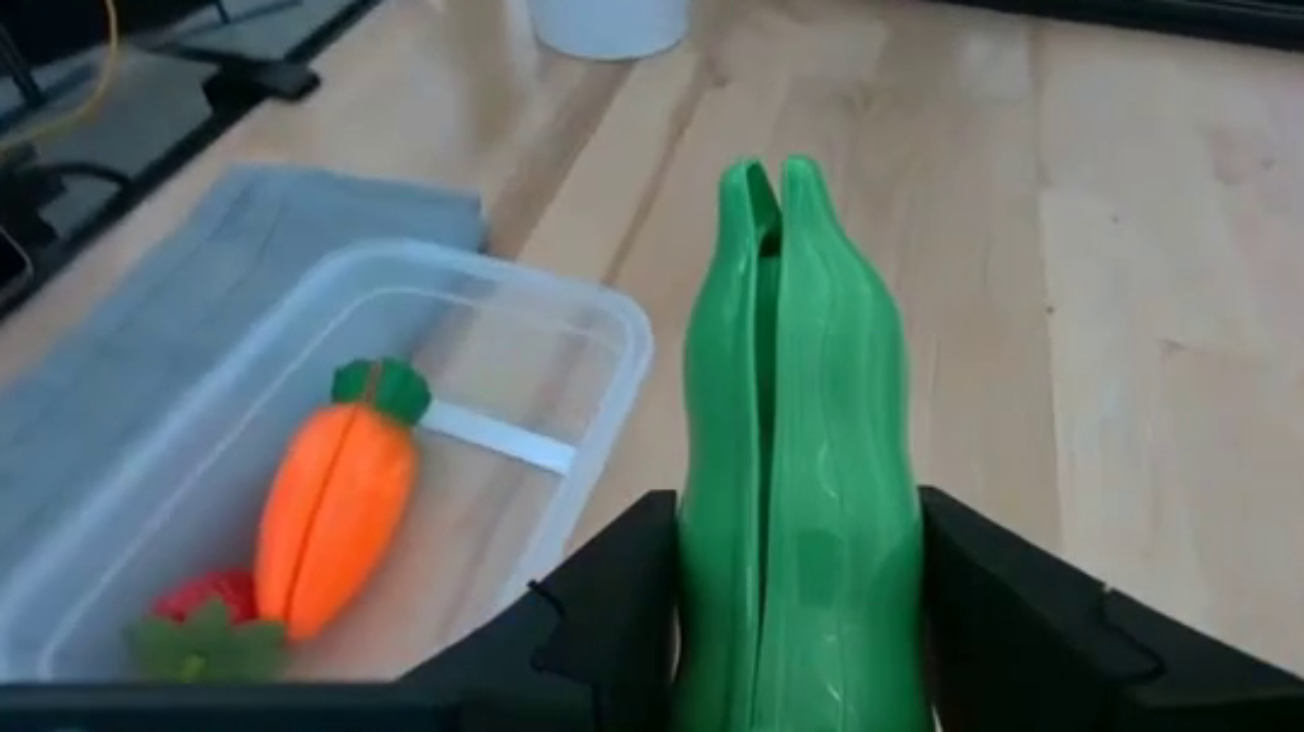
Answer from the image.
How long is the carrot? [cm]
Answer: 8.4cm
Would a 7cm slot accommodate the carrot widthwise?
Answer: yes
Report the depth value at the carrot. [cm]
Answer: 22.8cm
